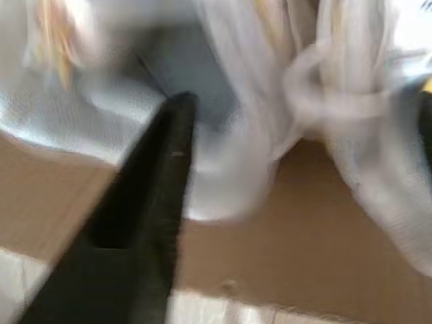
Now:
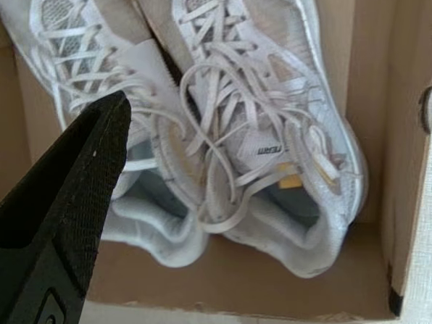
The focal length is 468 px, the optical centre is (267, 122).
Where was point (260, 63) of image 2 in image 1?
out of view
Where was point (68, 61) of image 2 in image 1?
out of view
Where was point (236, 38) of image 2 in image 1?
out of view
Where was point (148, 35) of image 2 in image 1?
out of view
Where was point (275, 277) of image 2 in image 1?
[366, 254]
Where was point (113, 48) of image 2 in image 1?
out of view
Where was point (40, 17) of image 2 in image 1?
out of view
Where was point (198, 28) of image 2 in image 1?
out of view
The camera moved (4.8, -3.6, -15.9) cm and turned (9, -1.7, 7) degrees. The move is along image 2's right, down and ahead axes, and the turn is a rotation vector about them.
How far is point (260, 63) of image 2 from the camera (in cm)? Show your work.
Same point in image 1: out of view, so can't triangulate
Estimated depth ≈ 31.4 cm
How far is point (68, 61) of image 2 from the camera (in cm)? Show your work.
Same point in image 1: out of view, so can't triangulate
Estimated depth ≈ 32.4 cm
